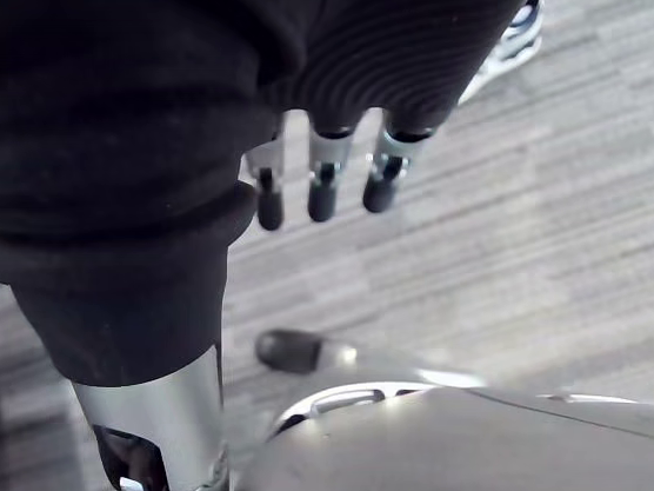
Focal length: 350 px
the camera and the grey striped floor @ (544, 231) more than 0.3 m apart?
Yep.
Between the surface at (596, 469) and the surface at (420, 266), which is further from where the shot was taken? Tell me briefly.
Farther: the surface at (420, 266)
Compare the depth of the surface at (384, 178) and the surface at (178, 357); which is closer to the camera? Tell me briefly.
The surface at (178, 357) is closer.
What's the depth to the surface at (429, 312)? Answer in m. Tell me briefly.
About 0.527 m from the camera.
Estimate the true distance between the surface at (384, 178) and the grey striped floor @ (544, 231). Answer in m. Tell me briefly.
Around 0.473 m.
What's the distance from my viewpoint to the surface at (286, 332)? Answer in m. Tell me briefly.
Roughly 0.541 m from the viewpoint.
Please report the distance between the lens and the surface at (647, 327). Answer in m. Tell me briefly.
That's 0.486 m.
